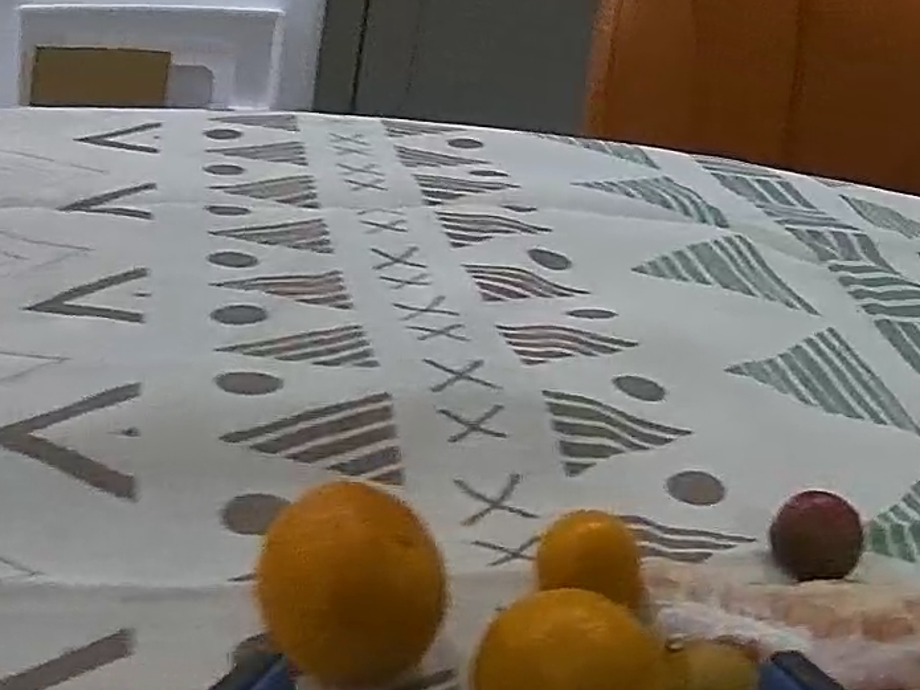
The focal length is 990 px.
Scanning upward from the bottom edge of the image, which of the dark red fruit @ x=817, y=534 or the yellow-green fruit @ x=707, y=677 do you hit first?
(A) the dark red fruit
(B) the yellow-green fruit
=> (B) the yellow-green fruit
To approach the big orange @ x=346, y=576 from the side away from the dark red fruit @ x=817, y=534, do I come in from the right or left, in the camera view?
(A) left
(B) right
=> (A) left
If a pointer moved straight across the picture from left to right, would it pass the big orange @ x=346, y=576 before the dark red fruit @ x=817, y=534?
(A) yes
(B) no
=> (A) yes
